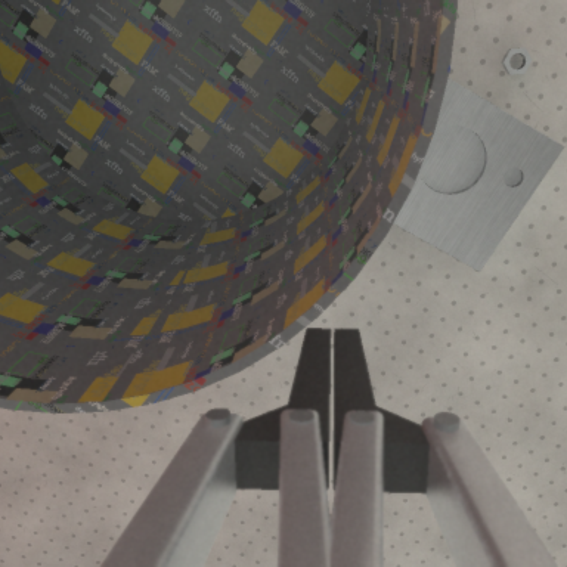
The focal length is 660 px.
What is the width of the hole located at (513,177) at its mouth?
1 centimeter

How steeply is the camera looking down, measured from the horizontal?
70 degrees

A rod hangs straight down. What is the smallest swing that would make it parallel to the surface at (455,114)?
90 degrees

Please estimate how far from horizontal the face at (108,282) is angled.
86 degrees

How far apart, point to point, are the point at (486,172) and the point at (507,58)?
6 centimeters

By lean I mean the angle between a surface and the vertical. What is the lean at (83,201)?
7 degrees

